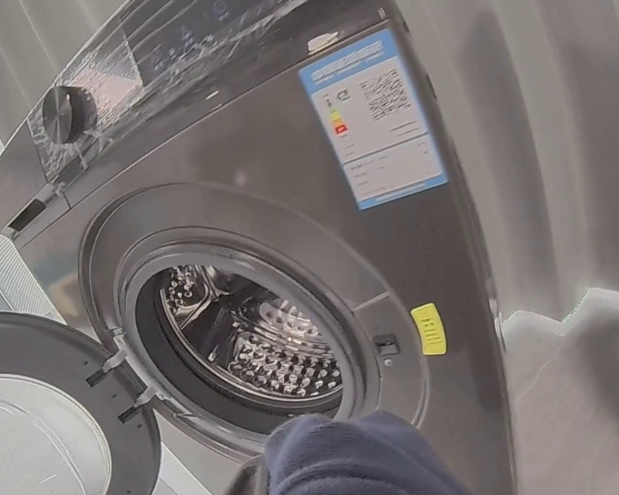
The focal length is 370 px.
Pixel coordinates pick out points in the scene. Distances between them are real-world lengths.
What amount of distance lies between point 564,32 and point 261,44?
73.0cm

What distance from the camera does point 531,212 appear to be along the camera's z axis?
755 millimetres

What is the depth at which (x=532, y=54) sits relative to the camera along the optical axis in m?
0.625

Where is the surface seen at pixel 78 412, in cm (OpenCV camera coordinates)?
(-33.2, 23.8, 43.8)

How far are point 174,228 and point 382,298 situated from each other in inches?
8.42

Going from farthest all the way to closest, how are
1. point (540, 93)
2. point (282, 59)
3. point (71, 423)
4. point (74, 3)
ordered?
point (74, 3) → point (540, 93) → point (71, 423) → point (282, 59)

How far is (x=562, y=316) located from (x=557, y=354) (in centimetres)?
11.4

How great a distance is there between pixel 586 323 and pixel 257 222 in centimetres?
89.9

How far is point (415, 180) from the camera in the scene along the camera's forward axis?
0.253 meters

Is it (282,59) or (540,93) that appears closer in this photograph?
(282,59)

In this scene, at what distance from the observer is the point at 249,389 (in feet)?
1.845

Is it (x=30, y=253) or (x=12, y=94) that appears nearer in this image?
(x=30, y=253)

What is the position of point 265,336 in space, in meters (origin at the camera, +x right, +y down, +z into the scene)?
(-0.089, 0.184, 0.738)

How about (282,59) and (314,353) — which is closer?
(282,59)

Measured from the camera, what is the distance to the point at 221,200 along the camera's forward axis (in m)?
0.319

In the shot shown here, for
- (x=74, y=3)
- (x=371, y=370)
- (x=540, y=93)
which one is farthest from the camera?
(x=74, y=3)

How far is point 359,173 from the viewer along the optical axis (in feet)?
0.863

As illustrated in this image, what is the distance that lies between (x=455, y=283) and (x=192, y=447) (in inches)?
20.97

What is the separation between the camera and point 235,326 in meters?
0.788

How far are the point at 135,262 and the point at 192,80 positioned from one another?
0.231 m

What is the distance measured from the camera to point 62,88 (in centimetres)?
28.6

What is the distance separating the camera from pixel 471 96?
2.383 feet

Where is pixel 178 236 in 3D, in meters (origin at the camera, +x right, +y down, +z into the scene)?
(-0.134, -0.012, 0.361)
